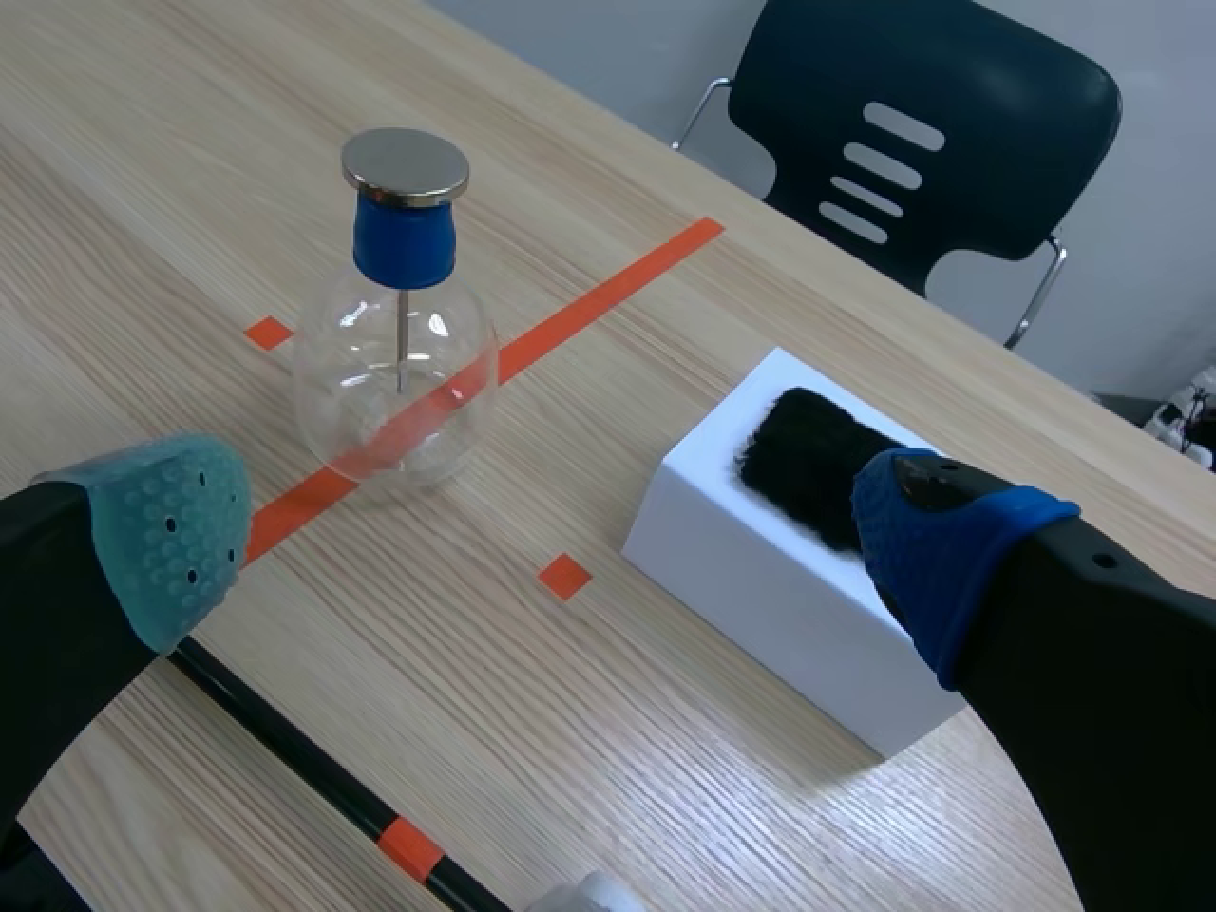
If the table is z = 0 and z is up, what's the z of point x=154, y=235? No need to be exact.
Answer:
approximately 0 centimetres
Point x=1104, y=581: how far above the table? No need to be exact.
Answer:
approximately 26 centimetres
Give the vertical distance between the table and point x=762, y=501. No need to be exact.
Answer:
approximately 8 centimetres
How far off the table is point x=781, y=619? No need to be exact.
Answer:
approximately 4 centimetres
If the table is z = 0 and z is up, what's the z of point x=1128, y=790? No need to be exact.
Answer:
approximately 25 centimetres
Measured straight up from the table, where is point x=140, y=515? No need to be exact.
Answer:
approximately 23 centimetres
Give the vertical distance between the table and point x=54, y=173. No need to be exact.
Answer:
approximately 0 centimetres
